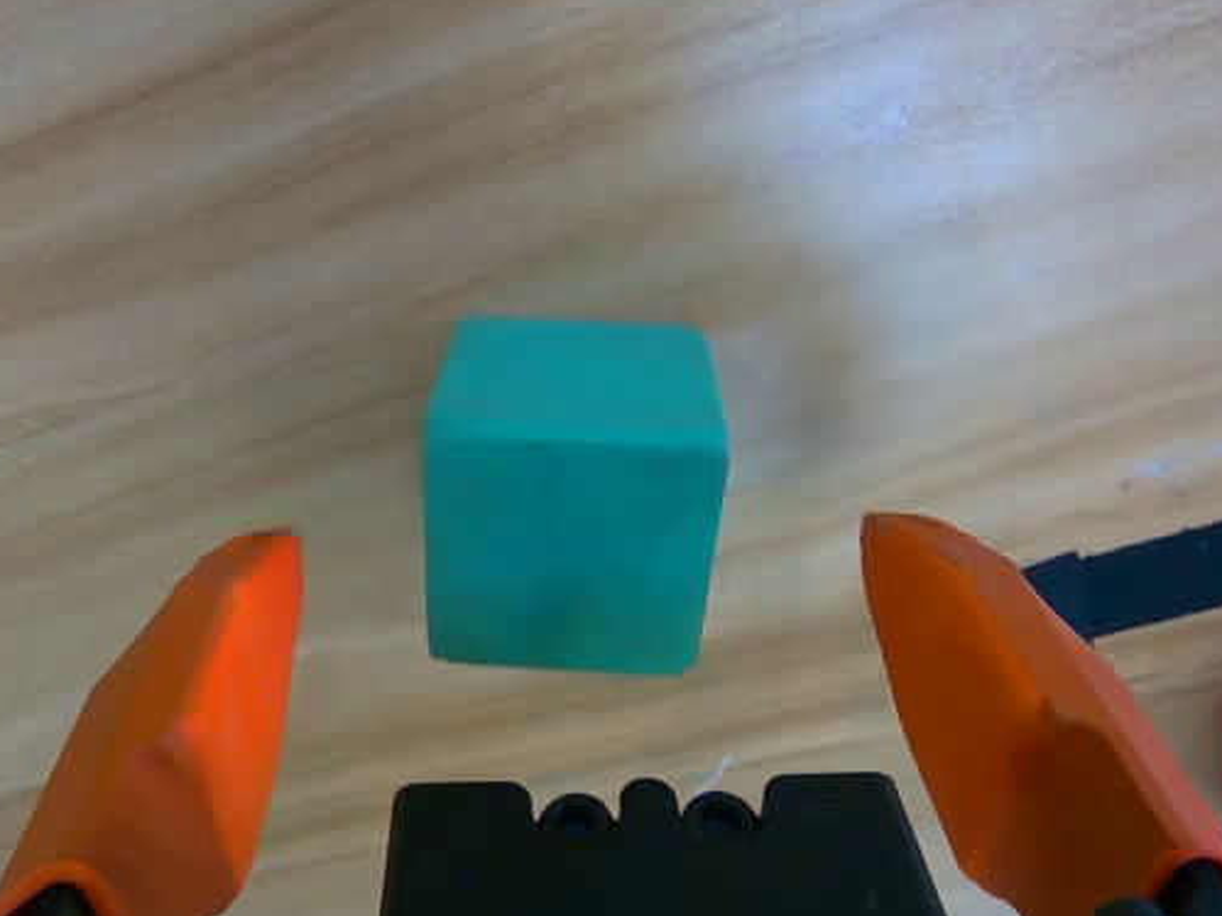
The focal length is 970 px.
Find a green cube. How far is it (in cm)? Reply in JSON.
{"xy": [574, 495], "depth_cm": 12.8}
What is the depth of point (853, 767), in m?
0.21
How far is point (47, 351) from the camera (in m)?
0.17
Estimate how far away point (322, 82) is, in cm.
14.3
